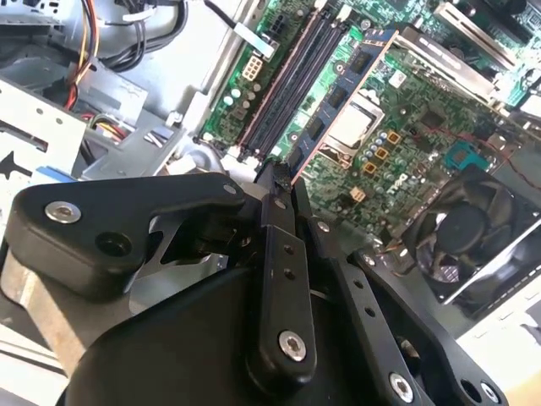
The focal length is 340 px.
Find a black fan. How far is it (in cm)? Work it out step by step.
Location: (465, 228)
Edges: (418, 267), (505, 189)
Apparent span = sqrt((505 - 418)^2 + (267 - 189)^2) = 117 px
Physical span ≈ 9.0 cm
Distance = focal length * physical span / apparent span = 340 * 9.0 / 117 = 26.2 cm
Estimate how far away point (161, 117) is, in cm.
33.7
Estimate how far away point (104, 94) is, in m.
0.269
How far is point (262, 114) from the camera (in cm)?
31.2
